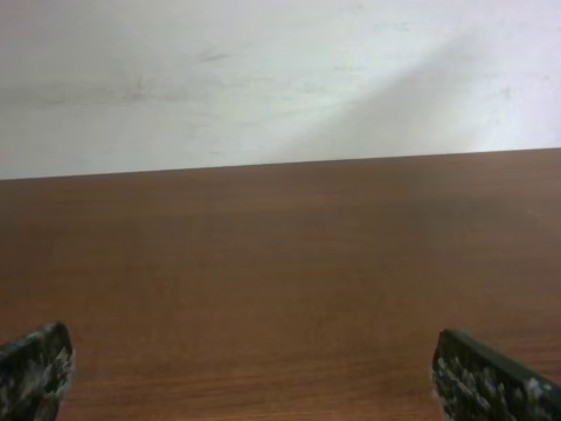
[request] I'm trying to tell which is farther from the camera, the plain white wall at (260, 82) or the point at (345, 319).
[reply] plain white wall at (260, 82)
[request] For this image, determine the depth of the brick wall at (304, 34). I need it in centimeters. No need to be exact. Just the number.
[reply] not in this picture
